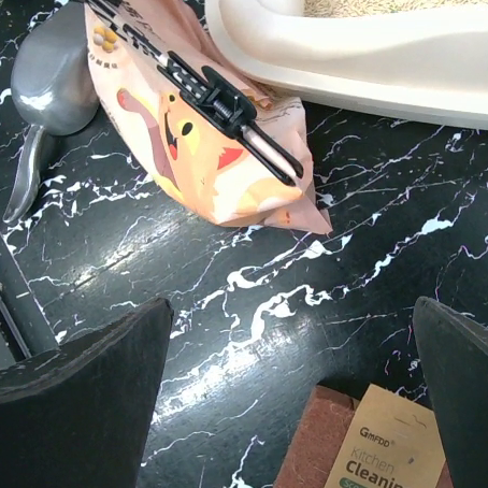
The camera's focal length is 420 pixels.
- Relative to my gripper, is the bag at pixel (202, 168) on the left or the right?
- Left
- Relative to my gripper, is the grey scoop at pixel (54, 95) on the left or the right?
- Left
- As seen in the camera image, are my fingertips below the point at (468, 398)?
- No
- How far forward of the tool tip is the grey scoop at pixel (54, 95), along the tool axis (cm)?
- 27.6 cm
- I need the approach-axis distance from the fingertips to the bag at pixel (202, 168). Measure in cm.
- 15.1 cm
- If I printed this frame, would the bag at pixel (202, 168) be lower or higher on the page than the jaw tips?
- Higher
